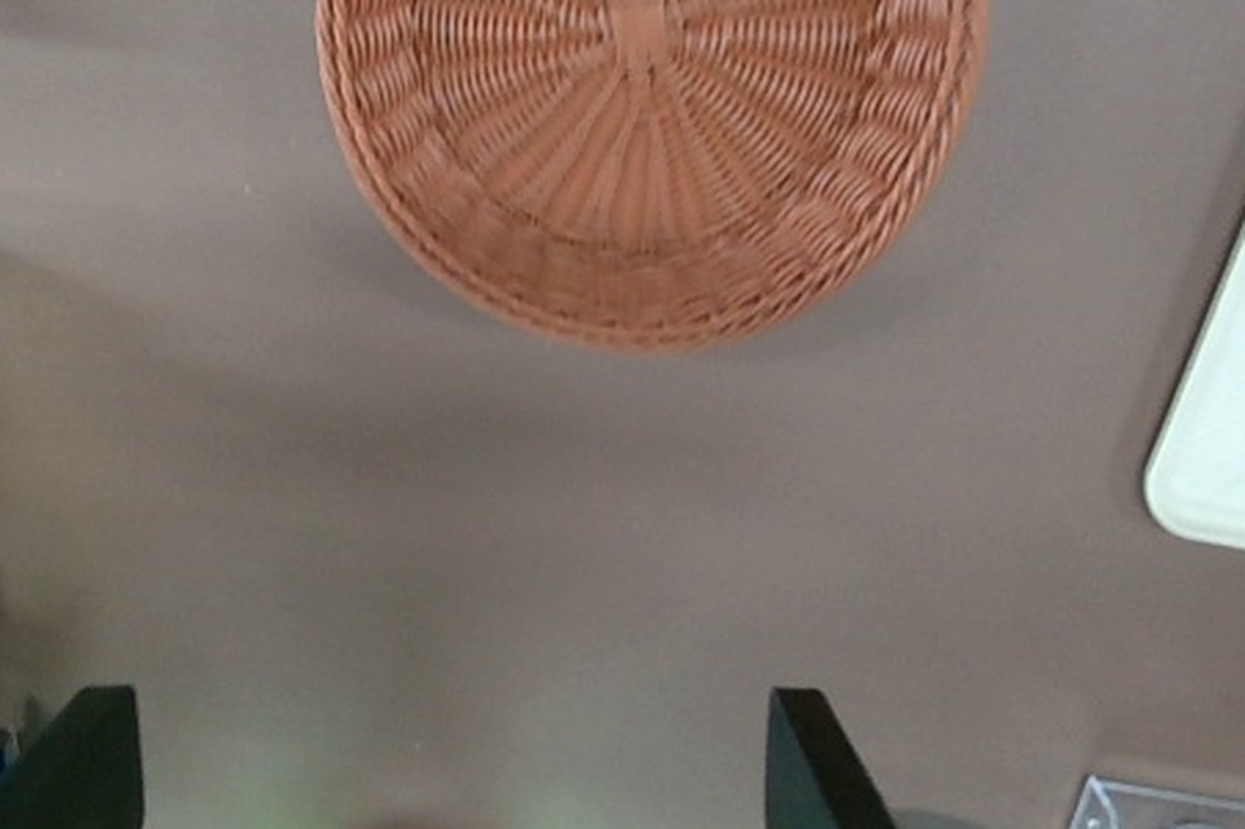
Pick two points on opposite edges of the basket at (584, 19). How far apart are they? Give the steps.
Real span ≈ 29.0 cm
Opposite edges: (318, 19), (984, 19)
Span in the image = 984 − 318 = 666 px
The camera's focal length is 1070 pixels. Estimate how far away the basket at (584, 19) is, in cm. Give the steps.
Depth = focal length × real span / span in the image = 1070 × 29.0 / 666 = 46.6 cm
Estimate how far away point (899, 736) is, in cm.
63.3
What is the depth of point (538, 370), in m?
0.581
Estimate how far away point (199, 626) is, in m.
0.656
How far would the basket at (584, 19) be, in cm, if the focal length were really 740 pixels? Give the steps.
Depth = focal length × real span / span in the image = 740 × 29.0 / 666 = 32.2 cm
